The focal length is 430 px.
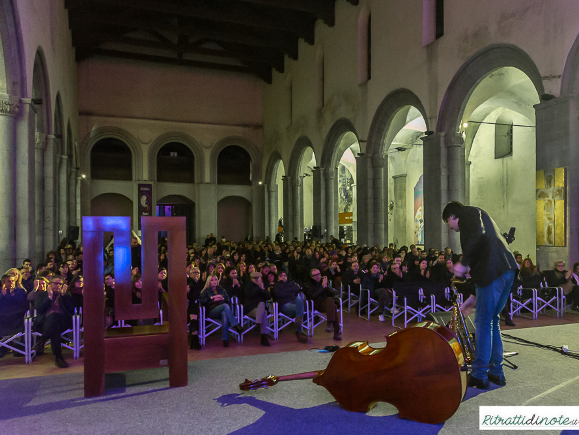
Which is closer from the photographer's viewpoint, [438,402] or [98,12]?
[438,402]

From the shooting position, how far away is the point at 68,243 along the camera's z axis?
15.0 metres

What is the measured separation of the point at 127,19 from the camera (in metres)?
19.9

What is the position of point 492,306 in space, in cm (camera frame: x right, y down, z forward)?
(176, 78, 374)

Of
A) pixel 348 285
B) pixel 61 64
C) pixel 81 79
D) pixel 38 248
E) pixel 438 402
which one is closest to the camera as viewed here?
pixel 438 402

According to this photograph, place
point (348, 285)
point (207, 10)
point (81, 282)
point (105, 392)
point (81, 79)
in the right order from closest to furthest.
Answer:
point (105, 392) < point (81, 282) < point (348, 285) < point (207, 10) < point (81, 79)

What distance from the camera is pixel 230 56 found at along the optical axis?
931 inches

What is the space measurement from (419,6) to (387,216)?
7083mm

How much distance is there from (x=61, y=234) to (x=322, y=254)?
32.9ft

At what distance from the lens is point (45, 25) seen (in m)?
11.9

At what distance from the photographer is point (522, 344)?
527 cm

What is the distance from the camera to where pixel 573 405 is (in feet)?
11.4

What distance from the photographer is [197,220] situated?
2513cm

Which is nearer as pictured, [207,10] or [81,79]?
[207,10]

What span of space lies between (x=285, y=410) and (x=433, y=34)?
41.1 feet

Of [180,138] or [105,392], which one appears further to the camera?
[180,138]

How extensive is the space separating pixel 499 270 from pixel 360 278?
17.3 ft

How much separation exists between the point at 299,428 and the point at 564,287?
7.60 meters

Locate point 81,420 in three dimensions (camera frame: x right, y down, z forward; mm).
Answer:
(-1652, 1611, 3328)

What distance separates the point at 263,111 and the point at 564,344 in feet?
77.1

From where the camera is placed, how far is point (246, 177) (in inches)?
1079

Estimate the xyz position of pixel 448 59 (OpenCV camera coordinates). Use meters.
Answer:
(4.46, -4.44, 12.06)

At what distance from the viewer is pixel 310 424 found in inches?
125
